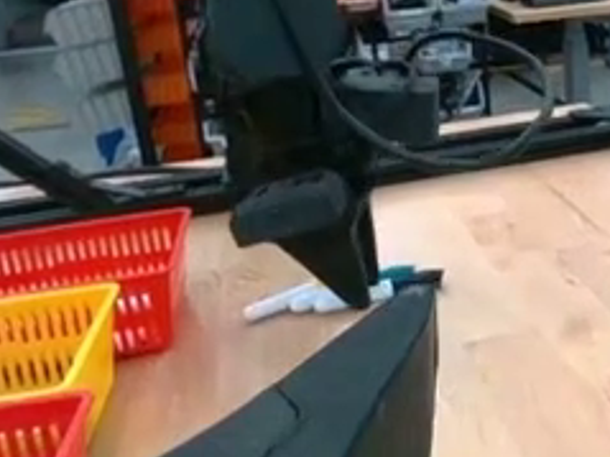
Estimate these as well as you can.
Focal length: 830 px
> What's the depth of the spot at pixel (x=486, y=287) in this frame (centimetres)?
52.1
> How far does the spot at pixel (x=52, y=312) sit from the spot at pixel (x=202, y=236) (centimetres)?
21.7
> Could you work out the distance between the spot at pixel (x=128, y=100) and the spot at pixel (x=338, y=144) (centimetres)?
250.4
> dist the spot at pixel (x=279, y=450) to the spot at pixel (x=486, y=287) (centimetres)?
47.1
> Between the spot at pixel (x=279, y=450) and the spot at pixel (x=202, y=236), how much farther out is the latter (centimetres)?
62.5
